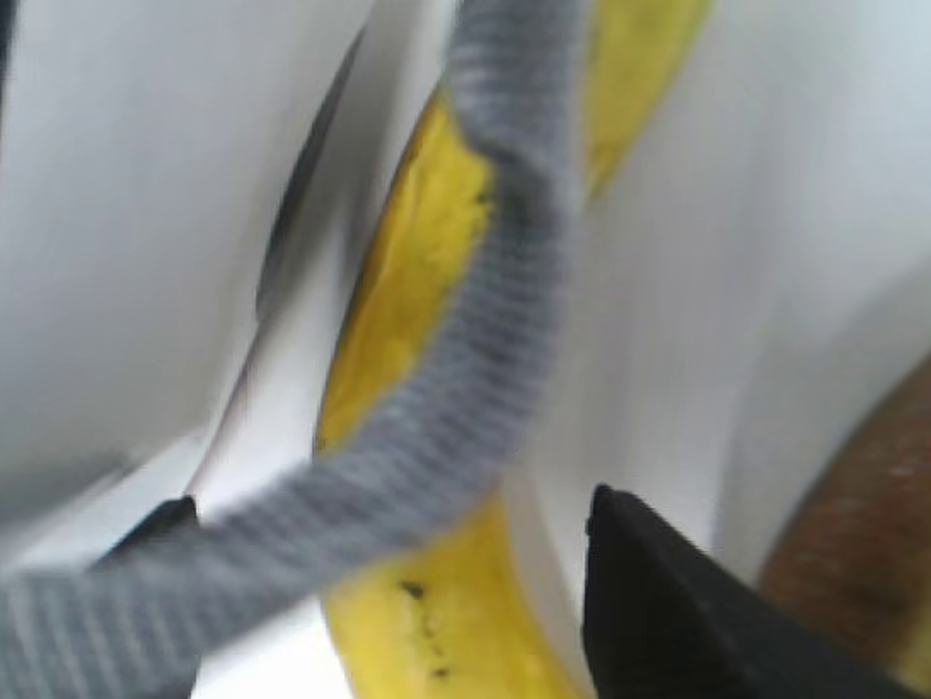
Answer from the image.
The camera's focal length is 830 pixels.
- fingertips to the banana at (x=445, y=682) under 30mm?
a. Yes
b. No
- b. No
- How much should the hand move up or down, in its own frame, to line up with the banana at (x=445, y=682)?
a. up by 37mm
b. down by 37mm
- b. down by 37mm
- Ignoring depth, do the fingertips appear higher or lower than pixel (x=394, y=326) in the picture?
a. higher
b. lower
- b. lower
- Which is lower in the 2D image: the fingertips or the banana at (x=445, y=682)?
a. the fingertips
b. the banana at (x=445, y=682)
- b. the banana at (x=445, y=682)
